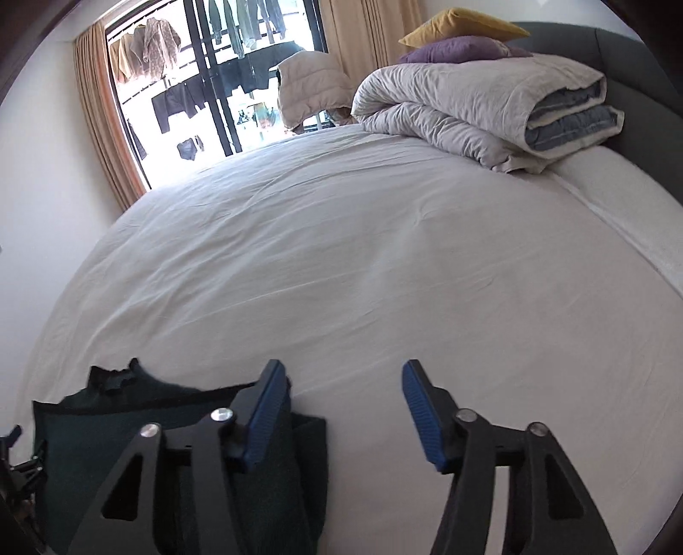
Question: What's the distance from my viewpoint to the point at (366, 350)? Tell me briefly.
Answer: The camera sees the point at (366, 350) at a depth of 22.8 centimetres.

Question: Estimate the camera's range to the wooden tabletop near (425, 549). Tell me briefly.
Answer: I don't see a wooden tabletop.

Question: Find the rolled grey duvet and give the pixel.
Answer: (483, 107)

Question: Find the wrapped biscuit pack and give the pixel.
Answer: I don't see a wrapped biscuit pack.

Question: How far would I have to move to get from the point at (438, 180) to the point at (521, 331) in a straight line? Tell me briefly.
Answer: As the crow flies, the point at (438, 180) to the point at (521, 331) is 37.4 centimetres.

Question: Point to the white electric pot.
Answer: The camera can't see the white electric pot from here.

